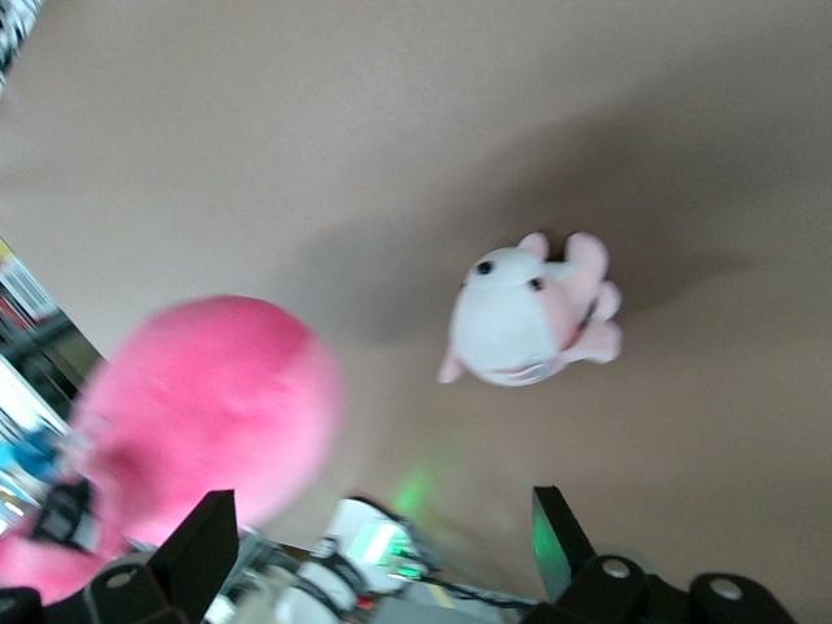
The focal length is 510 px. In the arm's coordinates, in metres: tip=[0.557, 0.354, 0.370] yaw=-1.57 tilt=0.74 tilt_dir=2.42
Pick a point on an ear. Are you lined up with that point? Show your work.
Ear: at (538, 241)
Where the gripper would land if lowered straight down: (628, 154)
Gap right in the image ≈ -0.060 m
Gap up in the image ≈ -0.090 m
Image right, in the arm's axes = (cos(yaw), sin(yaw)) = (cos(-1.57), sin(-1.57)) = (0.001, -1.000)
Image up, in the arm's axes = (-sin(yaw), cos(yaw)) = (1.000, 0.001)
Move = gap right × image right + gap up × image up = -0.060 × (0.001, -1.000) + (-0.090) × (1.000, 0.001) = (-0.090, 0.060) m
New position = tip + move = (0.557, 0.354) + (-0.090, 0.060) = (0.467, 0.414) m
Distance to move = √((-0.090)² + 0.060²) = 0.108 m
Lined up (within 0.02 m)? 0.108 ≥ 0.02, so no
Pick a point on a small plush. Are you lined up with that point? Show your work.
Small plush: at (533, 315)
Where the gripper would land if lowered straight down: (628, 154)
Gap right in the image ≈ -0.021 m
Gap up in the image ≈ -0.082 m
Image right, in the arm's axes = (cos(yaw), sin(yaw)) = (cos(-1.57), sin(-1.57)) = (0.001, -1.000)
Image up, in the arm's axes = (-sin(yaw), cos(yaw)) = (1.000, 0.001)
Move = gap right × image right + gap up × image up = -0.021 × (0.001, -1.000) + (-0.082) × (1.000, 0.001) = (-0.082, 0.021) m
New position = tip + move = (0.557, 0.354) + (-0.082, 0.021) = (0.475, 0.375) m
Distance to move = √((-0.082)² + 0.021²) = 0.085 m
Lined up (within 0.02 m)? 0.085 ≥ 0.02, so no
